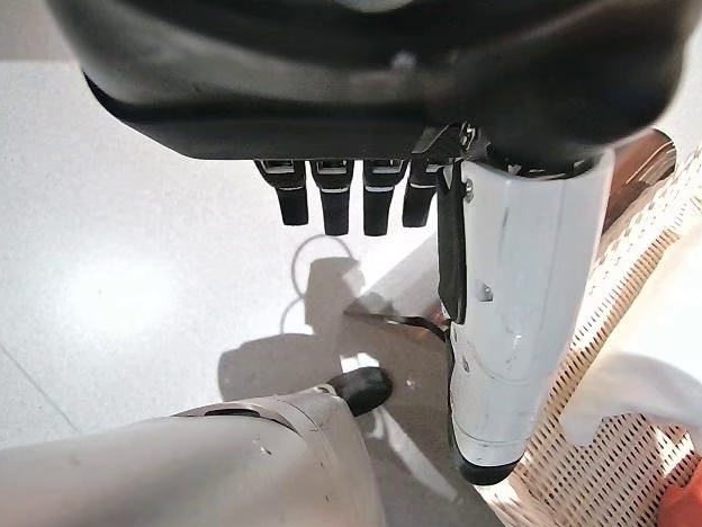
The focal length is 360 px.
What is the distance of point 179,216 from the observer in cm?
62.4

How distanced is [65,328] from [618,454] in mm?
710

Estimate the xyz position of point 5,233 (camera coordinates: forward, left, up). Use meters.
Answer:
(0.595, 0.555, 0.048)

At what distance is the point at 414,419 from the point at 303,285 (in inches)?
11.12

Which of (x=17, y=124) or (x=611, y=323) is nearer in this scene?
(x=611, y=323)

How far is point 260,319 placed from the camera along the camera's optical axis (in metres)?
0.60

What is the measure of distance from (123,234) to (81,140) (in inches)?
7.52

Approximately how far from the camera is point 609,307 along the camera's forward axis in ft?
0.87

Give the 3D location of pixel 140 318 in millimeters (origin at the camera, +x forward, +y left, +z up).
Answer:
(587, 333, -86)

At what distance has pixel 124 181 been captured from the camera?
628mm

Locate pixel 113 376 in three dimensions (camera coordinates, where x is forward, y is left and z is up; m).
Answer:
(0.568, 0.362, -0.172)

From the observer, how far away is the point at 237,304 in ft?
1.98

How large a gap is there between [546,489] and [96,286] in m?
0.65

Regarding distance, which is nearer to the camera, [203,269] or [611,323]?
[611,323]

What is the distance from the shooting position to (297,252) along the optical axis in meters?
0.63

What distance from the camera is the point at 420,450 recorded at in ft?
1.91

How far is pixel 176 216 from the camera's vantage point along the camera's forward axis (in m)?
0.62

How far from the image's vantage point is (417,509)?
0.57 metres

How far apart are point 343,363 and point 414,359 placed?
0.12 m

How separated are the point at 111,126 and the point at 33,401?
1.501ft

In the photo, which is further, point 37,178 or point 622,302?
point 37,178
